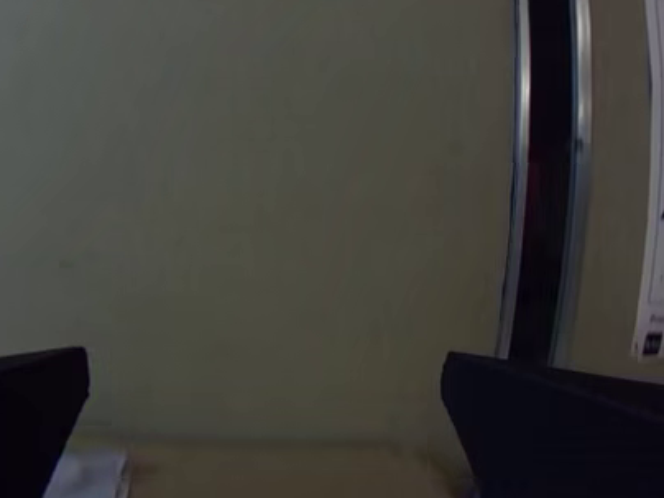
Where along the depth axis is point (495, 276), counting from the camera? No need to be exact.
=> About 647 millimetres
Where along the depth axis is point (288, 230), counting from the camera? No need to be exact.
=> About 587 millimetres
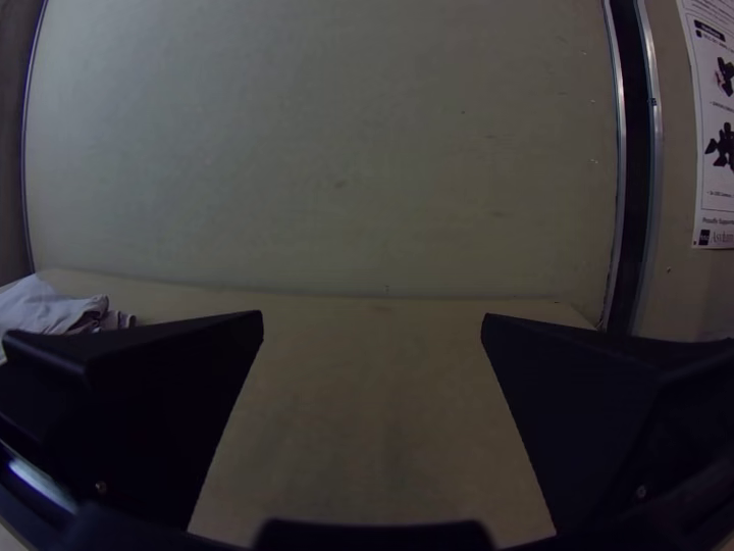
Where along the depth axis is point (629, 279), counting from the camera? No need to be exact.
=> About 520 millimetres
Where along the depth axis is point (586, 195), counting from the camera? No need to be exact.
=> About 503 millimetres
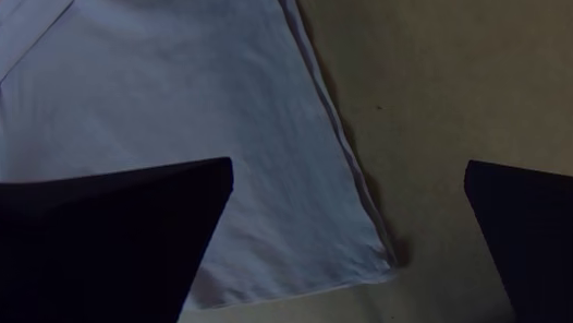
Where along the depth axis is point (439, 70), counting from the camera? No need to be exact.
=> About 201 millimetres
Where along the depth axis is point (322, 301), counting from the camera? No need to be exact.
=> About 253 millimetres
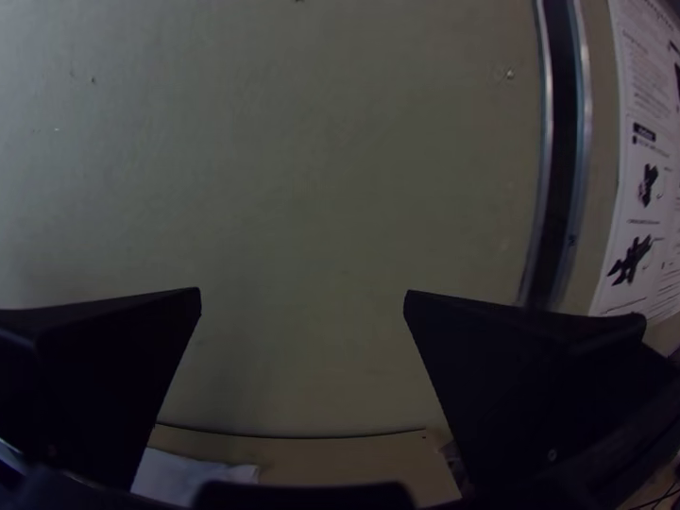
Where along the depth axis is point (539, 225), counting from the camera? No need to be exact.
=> About 444 millimetres
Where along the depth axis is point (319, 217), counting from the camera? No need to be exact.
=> About 396 millimetres
